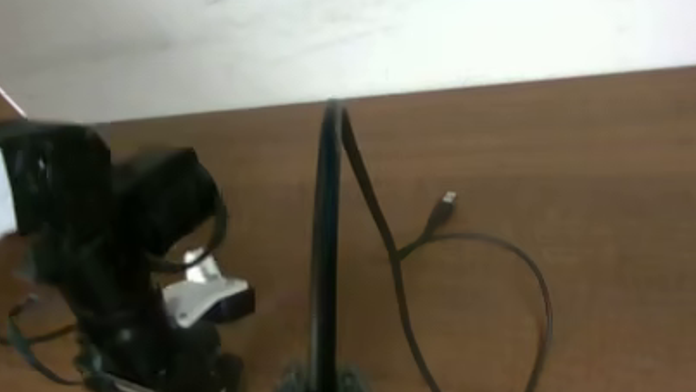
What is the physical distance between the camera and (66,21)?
31.28 inches

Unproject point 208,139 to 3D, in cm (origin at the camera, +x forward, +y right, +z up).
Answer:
(80.9, -20.4, 8.3)

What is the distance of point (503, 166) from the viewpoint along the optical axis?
59.1cm

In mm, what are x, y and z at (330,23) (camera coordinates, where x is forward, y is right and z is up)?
(680, -22, 211)

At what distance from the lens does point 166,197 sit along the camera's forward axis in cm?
38.4

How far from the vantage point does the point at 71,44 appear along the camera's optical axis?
827 millimetres

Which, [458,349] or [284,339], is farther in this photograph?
[284,339]

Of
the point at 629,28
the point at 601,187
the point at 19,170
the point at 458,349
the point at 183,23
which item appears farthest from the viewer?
the point at 183,23

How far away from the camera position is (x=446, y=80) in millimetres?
701

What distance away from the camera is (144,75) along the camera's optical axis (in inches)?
33.05

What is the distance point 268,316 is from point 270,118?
0.331 metres

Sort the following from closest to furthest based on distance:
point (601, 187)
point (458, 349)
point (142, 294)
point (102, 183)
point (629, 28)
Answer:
point (102, 183) < point (142, 294) < point (458, 349) < point (601, 187) < point (629, 28)

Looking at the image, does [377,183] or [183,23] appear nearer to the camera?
[377,183]

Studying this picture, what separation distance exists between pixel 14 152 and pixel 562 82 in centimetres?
56.5

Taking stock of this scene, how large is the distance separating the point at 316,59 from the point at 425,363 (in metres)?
0.422

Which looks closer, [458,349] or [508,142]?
[458,349]

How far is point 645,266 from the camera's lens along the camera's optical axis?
46.8 cm

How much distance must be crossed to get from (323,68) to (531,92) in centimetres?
26.2

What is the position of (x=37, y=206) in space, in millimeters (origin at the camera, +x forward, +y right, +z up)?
(298, -170, -6)

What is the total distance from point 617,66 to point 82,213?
569 mm

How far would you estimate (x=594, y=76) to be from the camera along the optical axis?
636 mm

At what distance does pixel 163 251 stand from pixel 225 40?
0.439 metres

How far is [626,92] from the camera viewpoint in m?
0.604
